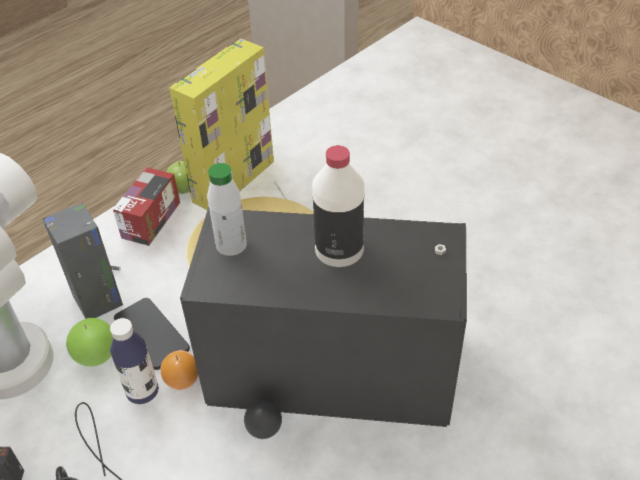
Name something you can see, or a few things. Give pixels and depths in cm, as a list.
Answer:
- box [224,118]: 143.0 cm
- bottle [338,210]: 100.6 cm

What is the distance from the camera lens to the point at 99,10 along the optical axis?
375.8cm

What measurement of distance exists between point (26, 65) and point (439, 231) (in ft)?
9.302

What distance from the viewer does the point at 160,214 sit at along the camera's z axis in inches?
58.53

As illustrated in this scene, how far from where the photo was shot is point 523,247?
4.739 feet

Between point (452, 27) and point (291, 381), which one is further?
point (452, 27)

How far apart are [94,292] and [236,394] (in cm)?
31.3

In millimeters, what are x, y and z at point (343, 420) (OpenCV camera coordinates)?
(36, 273, 1205)

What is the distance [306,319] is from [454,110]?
2.790 feet

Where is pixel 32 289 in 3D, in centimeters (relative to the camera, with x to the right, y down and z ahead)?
(-50.9, 8.8, 140.9)

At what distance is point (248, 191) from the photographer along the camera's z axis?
1.572 m

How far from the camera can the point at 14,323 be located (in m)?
1.211

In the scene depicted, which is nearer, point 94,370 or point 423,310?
point 423,310

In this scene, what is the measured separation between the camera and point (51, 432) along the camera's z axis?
1206mm

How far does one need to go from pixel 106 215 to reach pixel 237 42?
41.7 cm

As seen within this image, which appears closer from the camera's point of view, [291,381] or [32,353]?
[291,381]

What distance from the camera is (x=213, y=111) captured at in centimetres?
139.5

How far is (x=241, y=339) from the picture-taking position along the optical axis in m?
1.095
